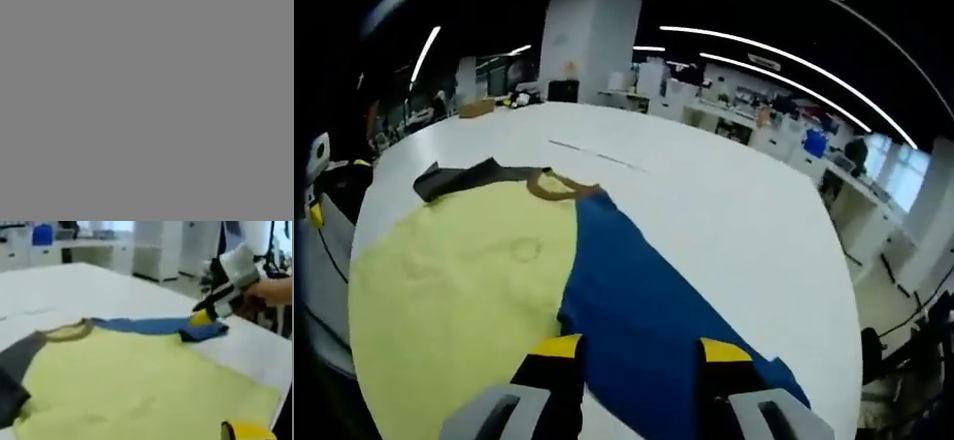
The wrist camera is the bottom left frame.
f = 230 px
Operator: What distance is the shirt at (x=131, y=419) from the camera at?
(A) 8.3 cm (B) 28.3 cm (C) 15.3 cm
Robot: B
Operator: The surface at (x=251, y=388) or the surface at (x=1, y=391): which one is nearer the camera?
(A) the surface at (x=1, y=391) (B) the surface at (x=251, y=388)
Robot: A
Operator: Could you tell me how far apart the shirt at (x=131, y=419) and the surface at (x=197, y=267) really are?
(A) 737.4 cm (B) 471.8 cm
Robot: B
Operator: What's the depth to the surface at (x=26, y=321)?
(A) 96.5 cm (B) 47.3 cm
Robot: B
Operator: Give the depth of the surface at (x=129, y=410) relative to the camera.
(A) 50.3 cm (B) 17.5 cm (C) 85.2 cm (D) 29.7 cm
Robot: D
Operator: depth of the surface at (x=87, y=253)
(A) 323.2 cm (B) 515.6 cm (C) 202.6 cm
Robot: A
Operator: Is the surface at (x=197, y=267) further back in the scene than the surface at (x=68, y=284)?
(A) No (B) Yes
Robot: B
